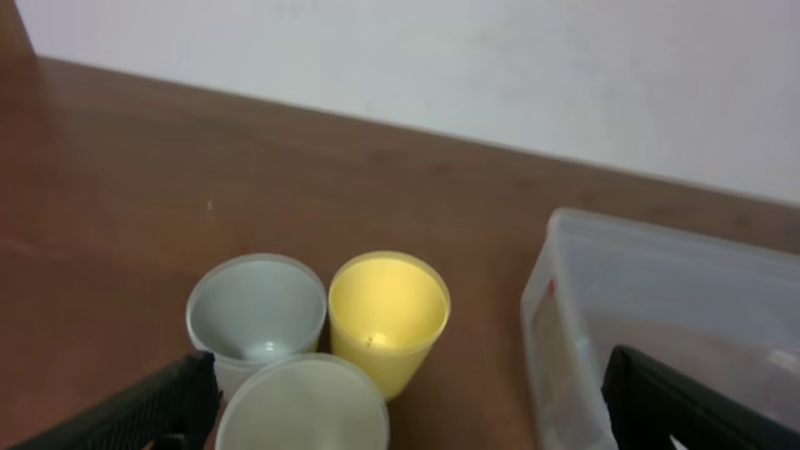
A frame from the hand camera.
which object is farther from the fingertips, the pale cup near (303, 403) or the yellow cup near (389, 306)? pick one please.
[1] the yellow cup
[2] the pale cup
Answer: [1]
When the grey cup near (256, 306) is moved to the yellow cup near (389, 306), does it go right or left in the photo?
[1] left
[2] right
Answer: [2]
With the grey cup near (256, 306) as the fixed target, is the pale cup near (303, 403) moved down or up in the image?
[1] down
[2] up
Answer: [2]
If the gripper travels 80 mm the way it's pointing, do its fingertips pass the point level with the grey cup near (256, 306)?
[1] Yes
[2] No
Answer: [2]
